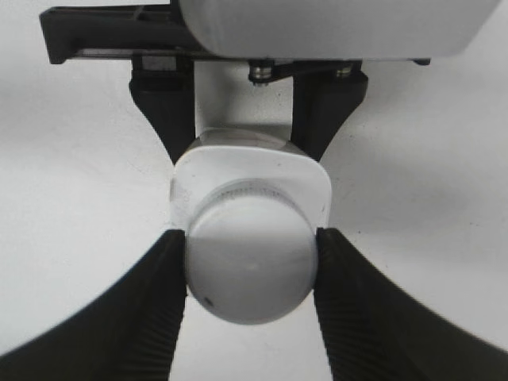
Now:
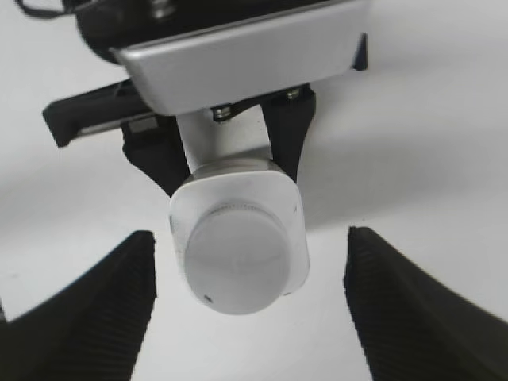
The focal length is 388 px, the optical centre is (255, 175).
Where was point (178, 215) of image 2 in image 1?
[183, 181]
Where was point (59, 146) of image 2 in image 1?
[51, 62]
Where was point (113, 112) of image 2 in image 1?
[127, 38]
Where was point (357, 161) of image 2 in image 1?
[376, 166]
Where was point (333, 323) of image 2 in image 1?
[304, 328]
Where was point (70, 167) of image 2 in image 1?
[54, 92]
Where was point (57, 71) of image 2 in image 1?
out of view
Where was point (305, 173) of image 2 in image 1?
hidden
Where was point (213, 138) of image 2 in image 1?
[227, 101]
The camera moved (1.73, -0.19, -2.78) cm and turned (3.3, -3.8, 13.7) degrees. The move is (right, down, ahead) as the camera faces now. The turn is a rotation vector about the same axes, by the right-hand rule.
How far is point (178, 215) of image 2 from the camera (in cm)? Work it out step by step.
Match in image 1: (183, 181)
Lens distortion: small
Without the rotation = (183, 181) rotated by (-3.3, 3.8, -13.7) degrees = (215, 217)
Parallax in x = 215 - 178 = 37 px
Pixels from centre = 215 - 255 = -40 px
Depth = (focal length · move right - pixels from centre · move ahead) / parallax = (388 · 1.73 - (-40) · (-2.78)) / 37 = (671.24 - 111.2) / 37 = 560.04 / 37 = 15.1 cm
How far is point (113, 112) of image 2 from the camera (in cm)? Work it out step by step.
Match in image 1: (127, 38)
Lens distortion: small
Without the rotation = (127, 38) rotated by (-3.3, 3.8, -13.7) degrees = (132, 95)
Parallax in x = 132 - 113 = 19 px
Pixels from centre = 132 - 255 = -123 px
Depth = (focal length · move right - pixels from centre · move ahead) / parallax = (388 · 1.73 - (-123) · (-2.78)) / 19 = (671.24 - 341.94) / 19 = 329.3 / 19 = 17.3 cm
